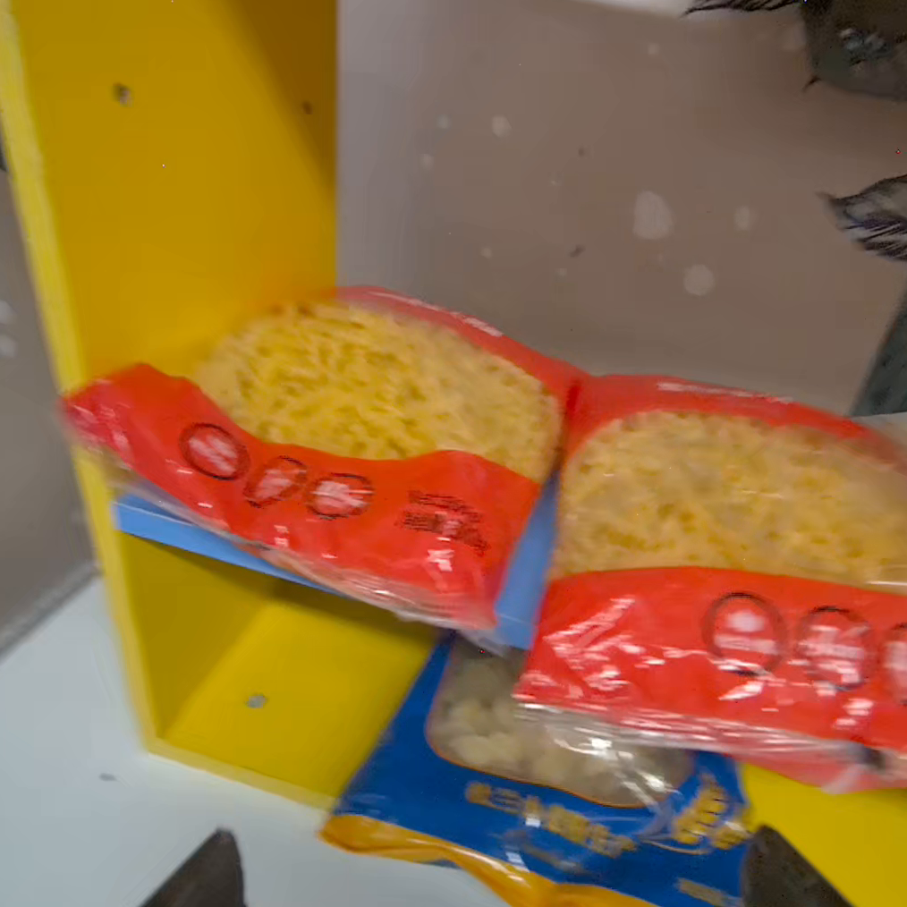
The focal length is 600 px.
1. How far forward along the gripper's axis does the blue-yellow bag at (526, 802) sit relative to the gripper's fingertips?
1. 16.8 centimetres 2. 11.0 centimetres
2
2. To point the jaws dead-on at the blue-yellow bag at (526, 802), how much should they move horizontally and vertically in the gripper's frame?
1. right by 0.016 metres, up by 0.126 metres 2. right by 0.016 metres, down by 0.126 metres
2
